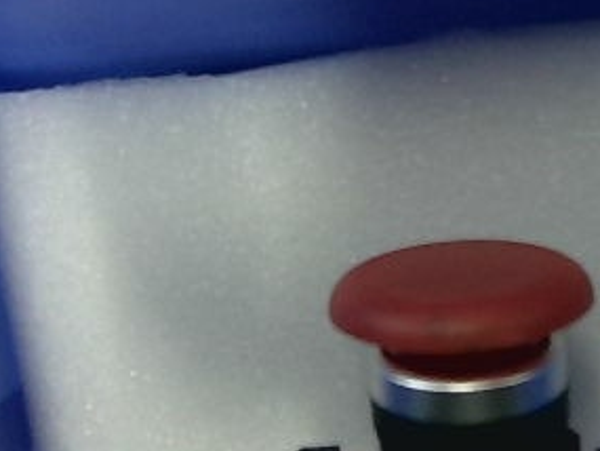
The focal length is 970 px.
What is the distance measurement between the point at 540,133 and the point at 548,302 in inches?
1.58

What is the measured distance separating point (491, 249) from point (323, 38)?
2.00 inches

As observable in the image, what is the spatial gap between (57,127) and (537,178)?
93 mm

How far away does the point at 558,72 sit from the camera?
0.18m

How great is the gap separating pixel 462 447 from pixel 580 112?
2.74 inches

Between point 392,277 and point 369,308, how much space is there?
10 mm

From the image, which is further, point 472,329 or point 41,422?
point 41,422

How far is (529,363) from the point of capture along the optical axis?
0.15 m

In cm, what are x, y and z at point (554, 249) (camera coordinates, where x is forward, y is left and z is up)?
(18.7, -5.0, -0.5)

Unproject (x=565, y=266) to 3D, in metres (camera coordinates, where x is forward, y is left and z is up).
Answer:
(0.164, -0.045, -0.007)

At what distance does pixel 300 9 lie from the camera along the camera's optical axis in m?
0.17

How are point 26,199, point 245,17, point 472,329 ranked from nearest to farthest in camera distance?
point 472,329, point 245,17, point 26,199

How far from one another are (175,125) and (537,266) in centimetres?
7.4

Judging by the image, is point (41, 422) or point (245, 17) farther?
point (41, 422)

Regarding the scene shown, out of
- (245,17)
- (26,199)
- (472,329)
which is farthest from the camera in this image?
(26,199)

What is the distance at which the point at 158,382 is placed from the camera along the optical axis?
0.20 metres

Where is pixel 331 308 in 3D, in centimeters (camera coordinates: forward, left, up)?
(16.7, -0.5, -1.4)

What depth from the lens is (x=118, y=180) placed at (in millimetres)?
194

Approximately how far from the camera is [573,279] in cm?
16.1

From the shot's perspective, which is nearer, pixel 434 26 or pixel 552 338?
pixel 552 338

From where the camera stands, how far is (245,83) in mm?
187

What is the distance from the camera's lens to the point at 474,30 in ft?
0.59

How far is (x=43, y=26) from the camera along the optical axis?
17.4 centimetres
